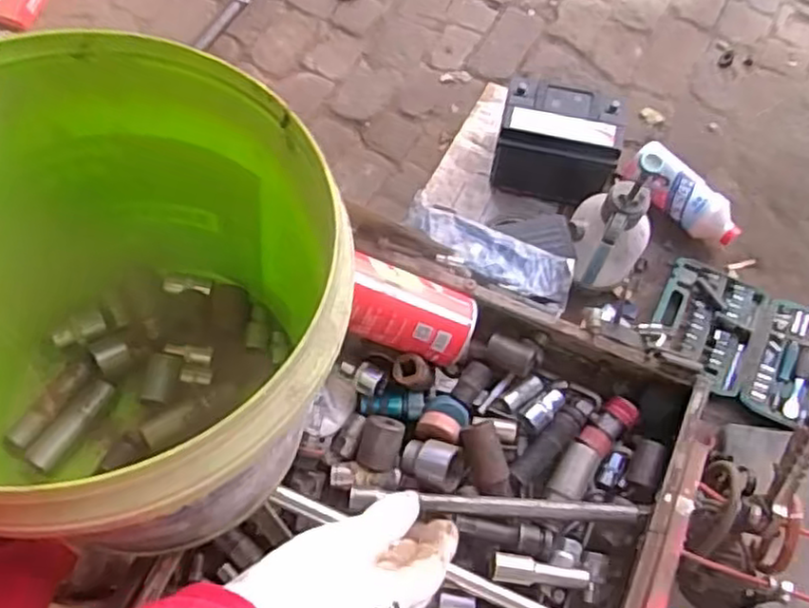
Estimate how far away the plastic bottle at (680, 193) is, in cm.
144.7
